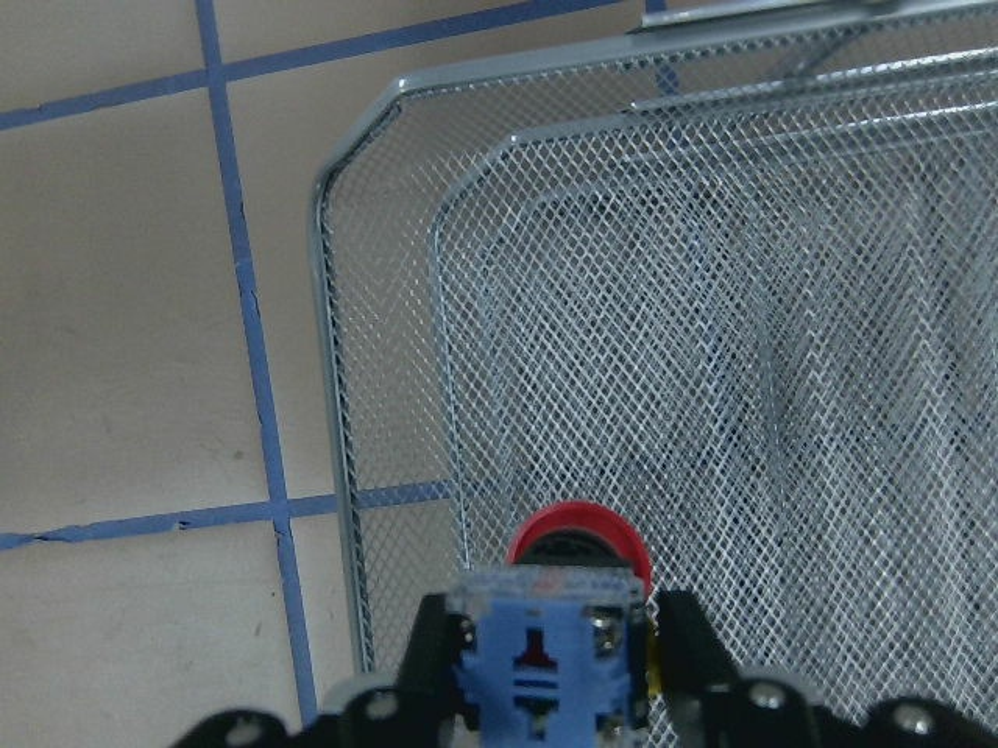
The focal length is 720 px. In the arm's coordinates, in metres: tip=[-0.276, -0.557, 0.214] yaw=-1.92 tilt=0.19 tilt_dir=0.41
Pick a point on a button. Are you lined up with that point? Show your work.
Button: at (577, 539)
Going straight down, the gripper lands at: (556, 639)
Error right in the image ≈ 0.005 m
Error up in the image ≈ 0.017 m
Image right, in the arm's axes = (cos(yaw), sin(yaw)) = (cos(-1.92), sin(-1.92)) = (-0.342, -0.940)
Image up, in the arm's axes = (-sin(yaw), cos(yaw)) = (0.940, -0.342)
Move = error right × image right + error up × image up = 0.005 × (-0.342, -0.940) + 0.017 × (0.940, -0.342) = (0.014, -0.011) m
Target = tip + move = (-0.276, -0.557) + (0.014, -0.011) = (-0.262, -0.568) m
Distance to move = √(0.014² + (-0.011)²) = 0.018 m
Lined up (within 0.02 m)? 0.018 < 0.02, so yes
